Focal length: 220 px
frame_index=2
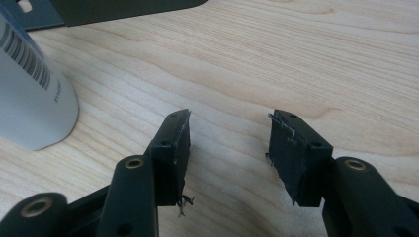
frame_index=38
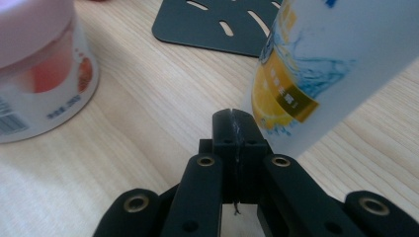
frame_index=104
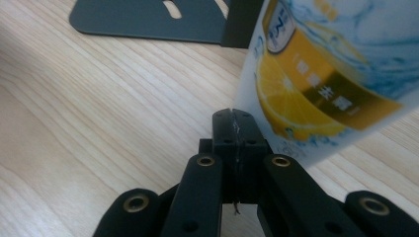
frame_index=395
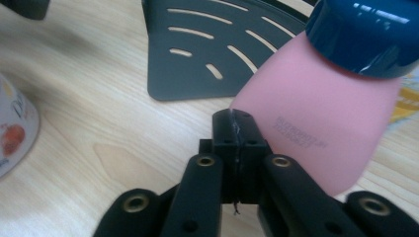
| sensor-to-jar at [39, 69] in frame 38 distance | 10 centimetres |
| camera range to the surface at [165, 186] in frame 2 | 7 centimetres |
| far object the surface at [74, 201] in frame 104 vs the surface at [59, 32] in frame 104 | the surface at [59, 32] in frame 104 |
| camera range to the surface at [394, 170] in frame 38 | 14 centimetres |
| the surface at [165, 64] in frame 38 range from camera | 17 centimetres |
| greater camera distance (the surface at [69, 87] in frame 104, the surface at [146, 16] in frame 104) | the surface at [146, 16] in frame 104 |
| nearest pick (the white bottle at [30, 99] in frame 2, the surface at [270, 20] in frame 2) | the white bottle at [30, 99] in frame 2 |
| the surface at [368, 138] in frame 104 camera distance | 13 centimetres |
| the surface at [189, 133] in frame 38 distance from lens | 14 centimetres |
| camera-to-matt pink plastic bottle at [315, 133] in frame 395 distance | 9 centimetres |
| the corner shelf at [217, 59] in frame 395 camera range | 23 centimetres |
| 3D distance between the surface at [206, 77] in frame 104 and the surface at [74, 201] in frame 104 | 9 centimetres |
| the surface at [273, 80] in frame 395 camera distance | 9 centimetres |
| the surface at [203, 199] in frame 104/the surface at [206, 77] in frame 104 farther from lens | the surface at [206, 77] in frame 104 |
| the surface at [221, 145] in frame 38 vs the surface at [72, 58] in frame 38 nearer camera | the surface at [221, 145] in frame 38 |
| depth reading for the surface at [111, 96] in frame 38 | 15 centimetres |
